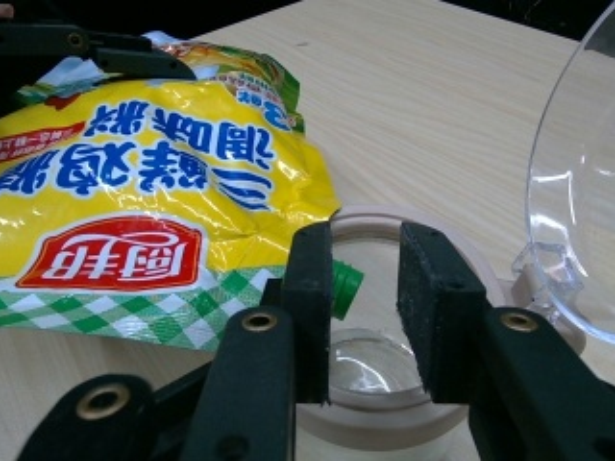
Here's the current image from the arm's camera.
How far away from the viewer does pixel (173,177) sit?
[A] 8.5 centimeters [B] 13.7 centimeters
B
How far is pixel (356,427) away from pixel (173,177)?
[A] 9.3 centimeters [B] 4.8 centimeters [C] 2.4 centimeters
A
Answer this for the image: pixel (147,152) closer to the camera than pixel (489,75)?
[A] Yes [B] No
A
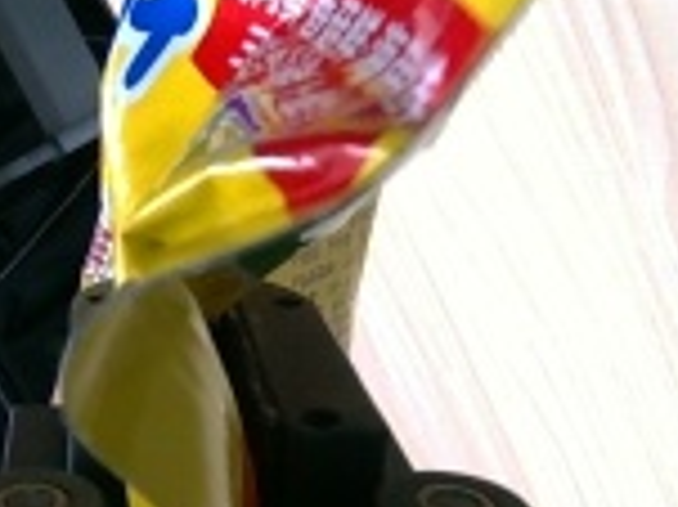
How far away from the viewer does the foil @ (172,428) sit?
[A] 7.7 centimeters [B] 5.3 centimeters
A
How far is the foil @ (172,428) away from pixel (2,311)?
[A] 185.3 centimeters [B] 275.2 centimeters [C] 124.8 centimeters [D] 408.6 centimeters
A
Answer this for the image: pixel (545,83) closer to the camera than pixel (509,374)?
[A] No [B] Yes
B
